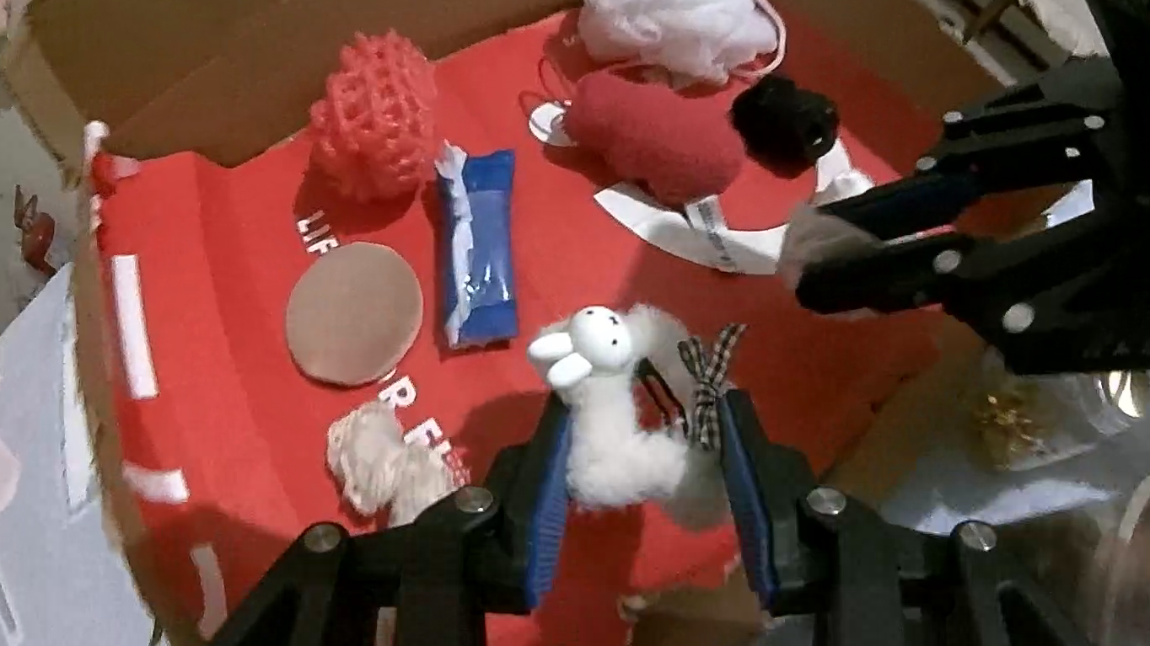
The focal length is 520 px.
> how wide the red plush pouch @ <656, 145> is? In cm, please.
About 3.7 centimetres.
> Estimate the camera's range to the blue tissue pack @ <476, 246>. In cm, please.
About 15.7 centimetres.
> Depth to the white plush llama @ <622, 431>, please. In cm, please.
About 11.5 centimetres.
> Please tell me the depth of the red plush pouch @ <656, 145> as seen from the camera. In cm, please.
About 17.9 centimetres.
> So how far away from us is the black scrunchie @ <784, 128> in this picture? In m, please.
About 0.201 metres.
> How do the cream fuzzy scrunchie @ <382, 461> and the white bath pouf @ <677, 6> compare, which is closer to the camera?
The cream fuzzy scrunchie.
